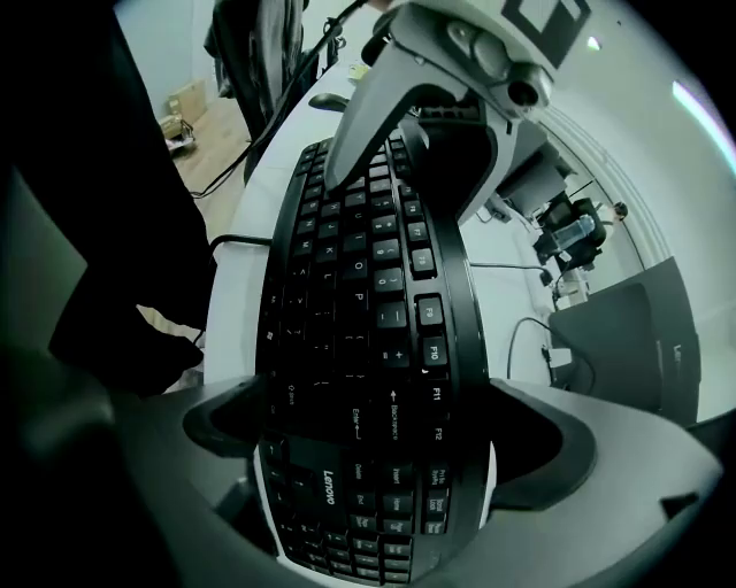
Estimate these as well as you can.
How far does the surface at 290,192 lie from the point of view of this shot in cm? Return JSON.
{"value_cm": 13.8}
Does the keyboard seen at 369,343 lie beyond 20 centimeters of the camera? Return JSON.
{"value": false}
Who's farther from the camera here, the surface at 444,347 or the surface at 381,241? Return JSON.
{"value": "surface at 381,241"}
